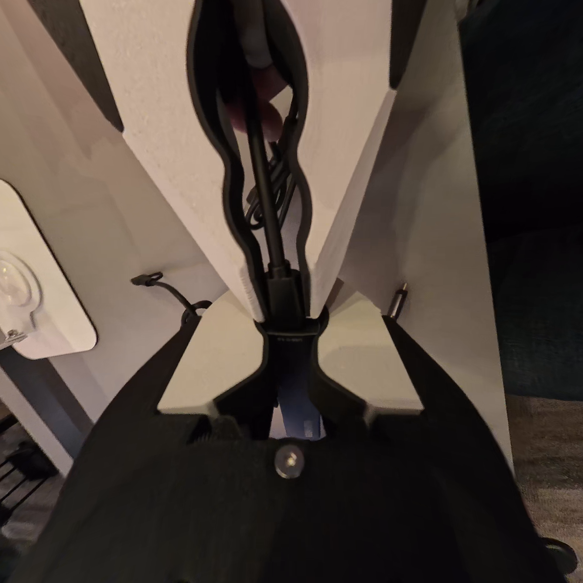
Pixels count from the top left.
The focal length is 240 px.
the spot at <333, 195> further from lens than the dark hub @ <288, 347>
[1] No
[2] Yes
1
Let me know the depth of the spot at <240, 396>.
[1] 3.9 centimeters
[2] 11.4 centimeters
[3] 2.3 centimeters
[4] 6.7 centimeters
4
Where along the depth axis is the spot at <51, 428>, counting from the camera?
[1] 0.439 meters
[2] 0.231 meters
1
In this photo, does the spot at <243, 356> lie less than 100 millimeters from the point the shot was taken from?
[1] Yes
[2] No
1
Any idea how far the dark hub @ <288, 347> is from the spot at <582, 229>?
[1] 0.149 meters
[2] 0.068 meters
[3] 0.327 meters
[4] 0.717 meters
3
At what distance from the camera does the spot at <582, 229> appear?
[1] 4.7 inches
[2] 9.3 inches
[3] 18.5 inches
2
